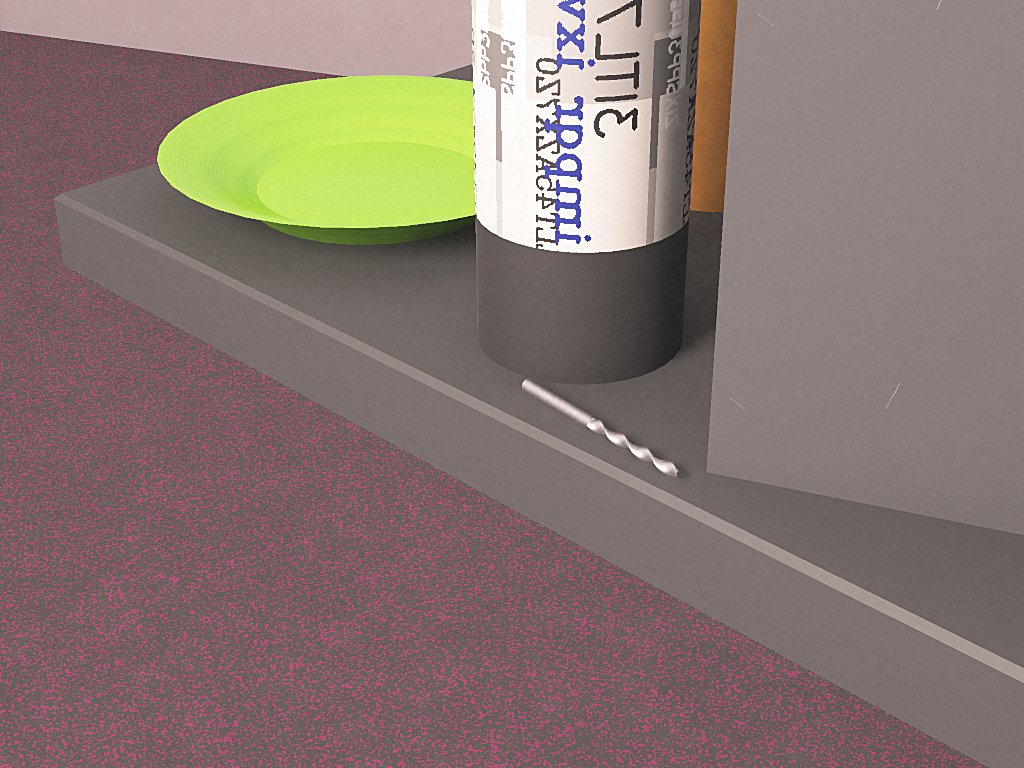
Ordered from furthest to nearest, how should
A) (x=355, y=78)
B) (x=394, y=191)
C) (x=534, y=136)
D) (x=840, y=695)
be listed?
(x=840, y=695), (x=355, y=78), (x=394, y=191), (x=534, y=136)

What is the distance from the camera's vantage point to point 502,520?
6.757ft

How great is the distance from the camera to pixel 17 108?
3447mm

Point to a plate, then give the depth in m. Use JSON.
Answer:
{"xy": [335, 158], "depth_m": 0.581}

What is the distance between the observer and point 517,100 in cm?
40.8

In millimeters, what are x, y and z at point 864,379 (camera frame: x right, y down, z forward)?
(83, -1, 374)

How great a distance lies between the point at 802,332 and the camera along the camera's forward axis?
1.228ft

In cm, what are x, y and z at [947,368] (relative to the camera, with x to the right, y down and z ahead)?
(10.0, -0.4, 36.5)

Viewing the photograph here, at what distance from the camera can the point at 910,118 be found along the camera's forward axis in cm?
34.1

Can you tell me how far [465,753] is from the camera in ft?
5.509

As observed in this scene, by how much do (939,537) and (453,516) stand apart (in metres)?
1.706

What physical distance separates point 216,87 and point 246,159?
10.180ft

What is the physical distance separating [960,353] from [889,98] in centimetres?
6.2

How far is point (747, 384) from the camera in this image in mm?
386

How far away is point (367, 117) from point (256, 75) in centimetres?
313.9

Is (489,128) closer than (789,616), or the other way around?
(789,616)

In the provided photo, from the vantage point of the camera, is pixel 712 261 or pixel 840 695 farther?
pixel 840 695

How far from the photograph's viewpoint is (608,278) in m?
0.426
